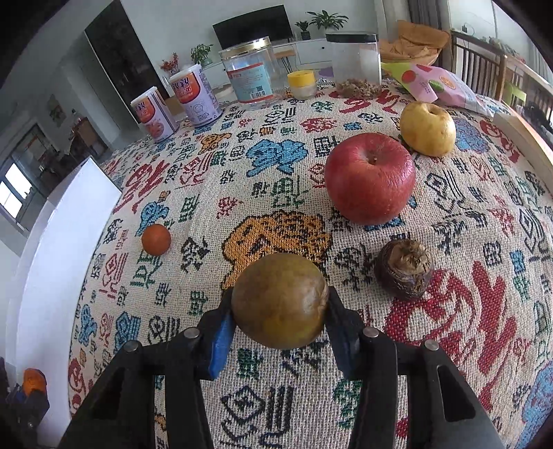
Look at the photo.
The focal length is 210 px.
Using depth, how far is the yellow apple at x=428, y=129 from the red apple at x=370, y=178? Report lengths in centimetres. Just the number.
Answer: 12.2
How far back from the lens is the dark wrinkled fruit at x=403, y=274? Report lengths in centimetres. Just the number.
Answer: 10.3
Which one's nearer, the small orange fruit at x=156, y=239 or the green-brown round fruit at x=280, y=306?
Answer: green-brown round fruit
